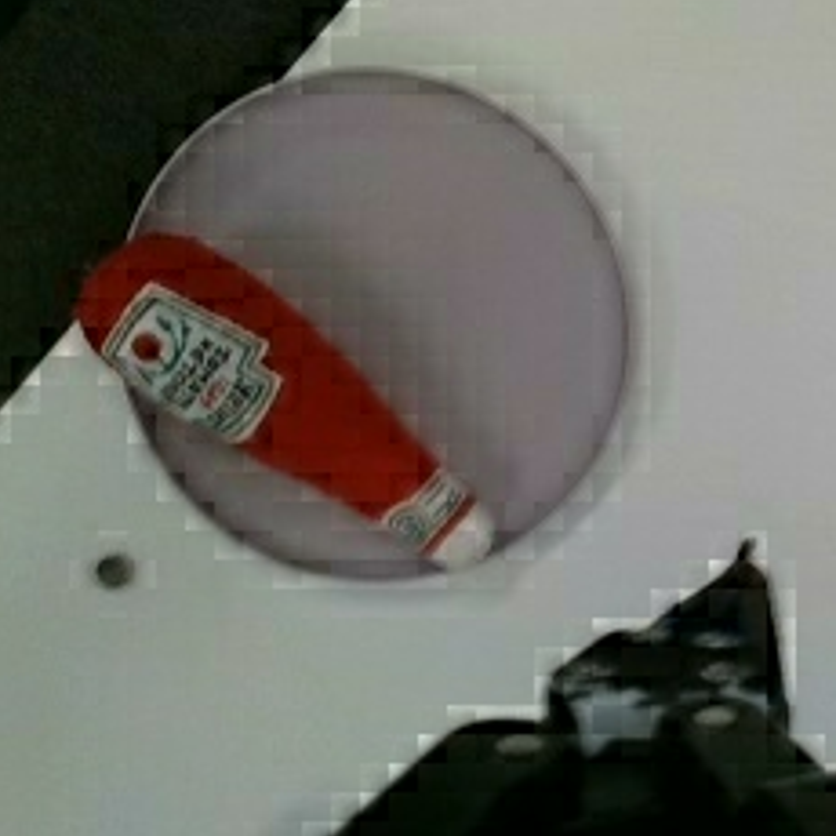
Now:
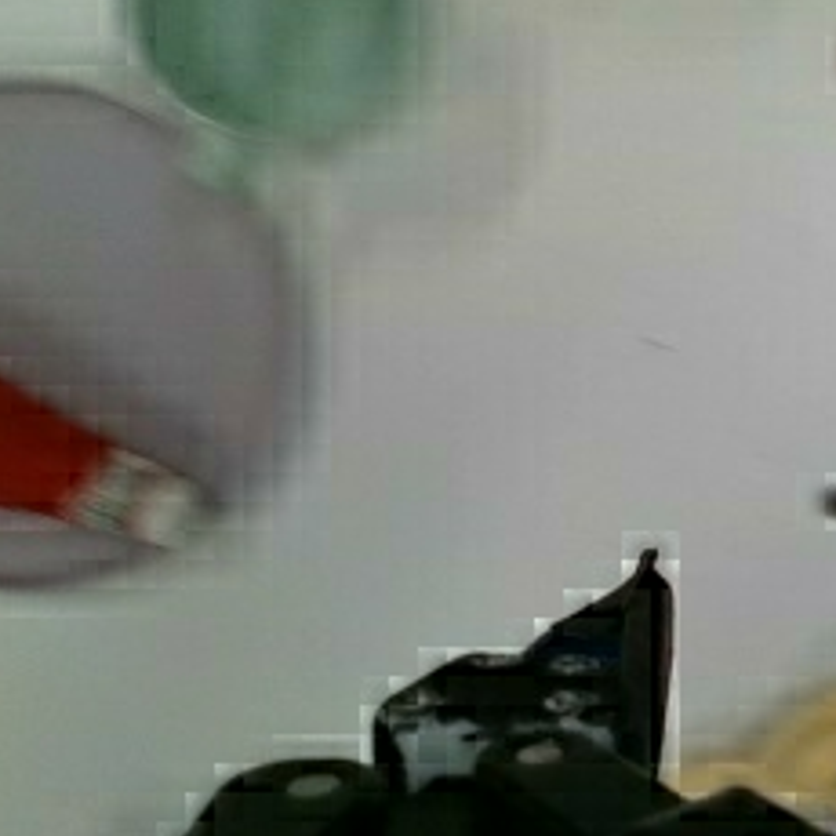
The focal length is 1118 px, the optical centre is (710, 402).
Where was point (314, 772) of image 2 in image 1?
on the gripper
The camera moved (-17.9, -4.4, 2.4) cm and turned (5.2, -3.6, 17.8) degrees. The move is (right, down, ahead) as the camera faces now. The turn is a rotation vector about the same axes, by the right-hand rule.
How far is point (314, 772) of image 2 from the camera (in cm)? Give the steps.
Same point in image 1: it moves with the camera, so can't triangulate
Estimated depth ≈ 9.6 cm
